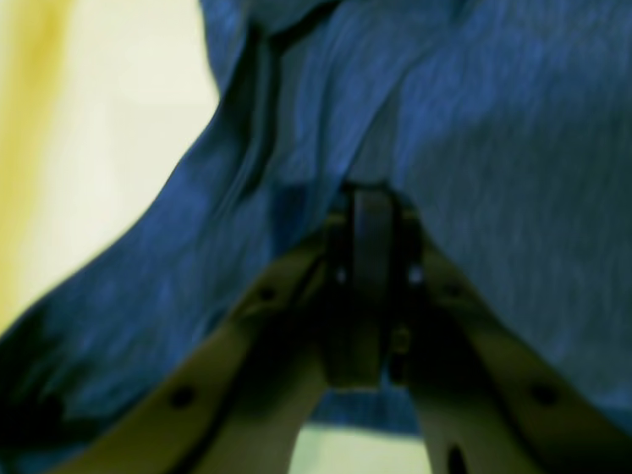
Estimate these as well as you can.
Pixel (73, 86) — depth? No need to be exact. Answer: It's 16 centimetres away.
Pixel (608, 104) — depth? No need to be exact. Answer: It's 13 centimetres away.
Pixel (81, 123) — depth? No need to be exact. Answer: It's 16 centimetres away.
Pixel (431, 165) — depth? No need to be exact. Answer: It's 14 centimetres away.
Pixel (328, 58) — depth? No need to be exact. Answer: It's 14 centimetres away.
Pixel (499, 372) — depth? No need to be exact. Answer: It's 7 centimetres away.
